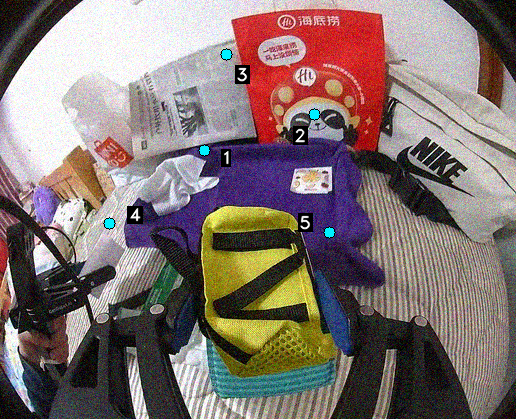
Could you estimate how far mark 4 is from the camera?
365 mm

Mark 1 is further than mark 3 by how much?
131 mm

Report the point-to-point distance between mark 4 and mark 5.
462 mm

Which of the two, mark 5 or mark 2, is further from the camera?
mark 2

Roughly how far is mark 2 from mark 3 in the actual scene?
183 mm

